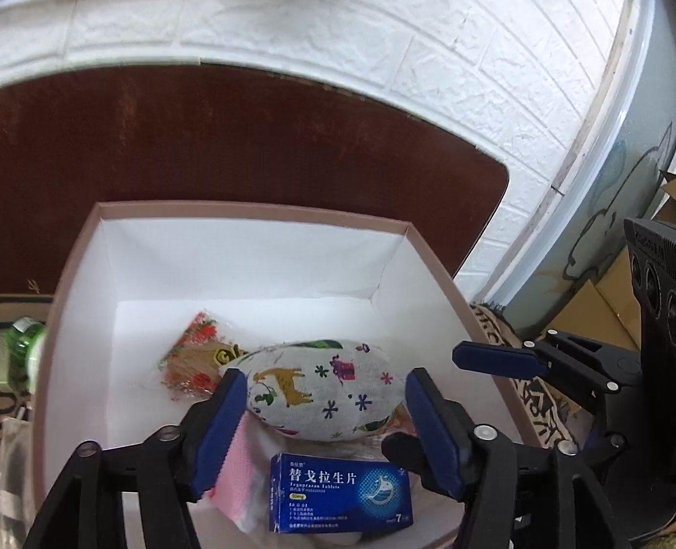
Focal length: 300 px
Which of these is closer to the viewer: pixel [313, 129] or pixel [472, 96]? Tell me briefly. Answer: Closer: pixel [313, 129]
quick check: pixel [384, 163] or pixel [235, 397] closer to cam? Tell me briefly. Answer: Should be pixel [235, 397].
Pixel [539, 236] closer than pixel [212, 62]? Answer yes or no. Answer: No
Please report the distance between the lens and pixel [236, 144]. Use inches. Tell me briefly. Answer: Close to 8.1 inches.
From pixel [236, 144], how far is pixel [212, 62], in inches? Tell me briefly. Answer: Around 2.7 inches, point to point.
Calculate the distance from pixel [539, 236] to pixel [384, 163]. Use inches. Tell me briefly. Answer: About 16.4 inches, straight-line.
